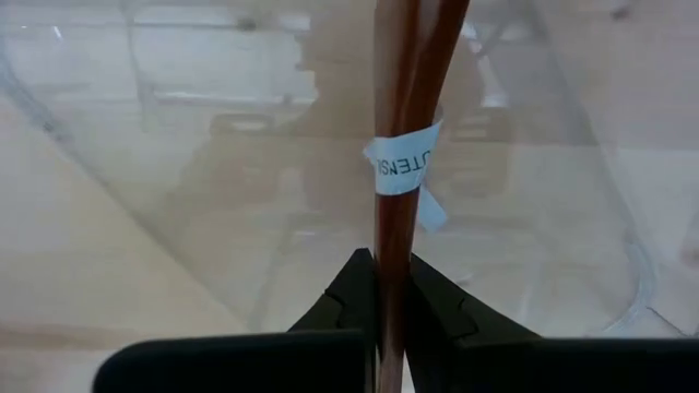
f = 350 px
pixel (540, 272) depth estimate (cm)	13.6
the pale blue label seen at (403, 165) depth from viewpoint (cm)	6.8
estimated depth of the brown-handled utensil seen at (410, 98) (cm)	6.3
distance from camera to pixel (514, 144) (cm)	11.6
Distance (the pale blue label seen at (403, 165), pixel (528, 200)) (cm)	7.7
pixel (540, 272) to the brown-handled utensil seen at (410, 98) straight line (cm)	10.6
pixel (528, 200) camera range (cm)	12.4
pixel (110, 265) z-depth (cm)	13.3
